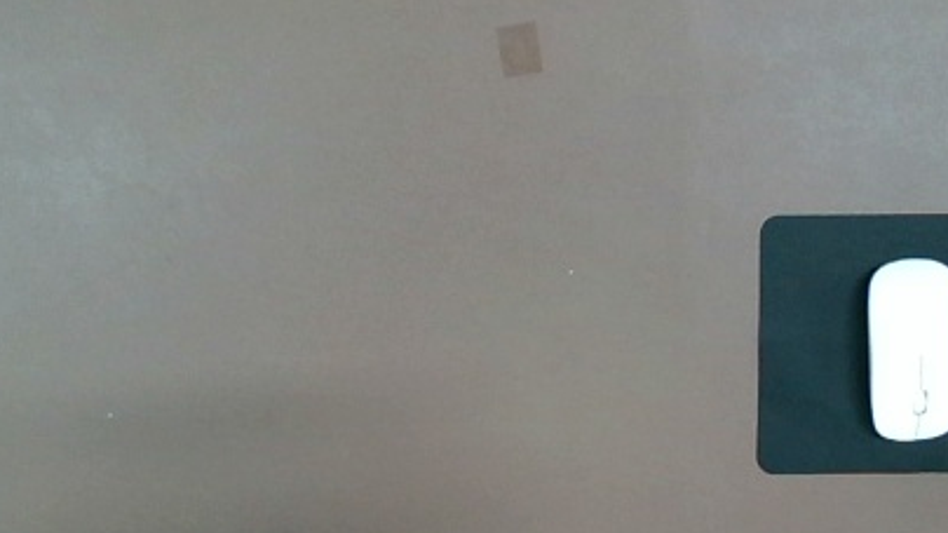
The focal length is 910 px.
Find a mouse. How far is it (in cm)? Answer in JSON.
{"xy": [918, 315], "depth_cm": 55.4}
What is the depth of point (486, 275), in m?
0.56
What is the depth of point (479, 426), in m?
0.58
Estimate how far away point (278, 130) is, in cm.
55.3
